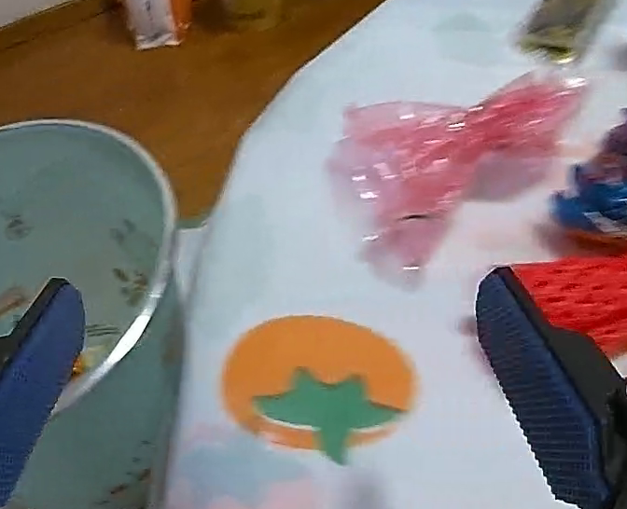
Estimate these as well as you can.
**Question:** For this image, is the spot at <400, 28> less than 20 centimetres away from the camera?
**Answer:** no

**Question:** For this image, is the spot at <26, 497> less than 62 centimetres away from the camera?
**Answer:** yes

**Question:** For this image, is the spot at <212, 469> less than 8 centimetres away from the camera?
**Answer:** no

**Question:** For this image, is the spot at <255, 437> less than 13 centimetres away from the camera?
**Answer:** no

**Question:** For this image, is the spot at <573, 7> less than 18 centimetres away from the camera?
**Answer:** no

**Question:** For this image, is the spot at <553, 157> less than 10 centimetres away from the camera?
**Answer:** no

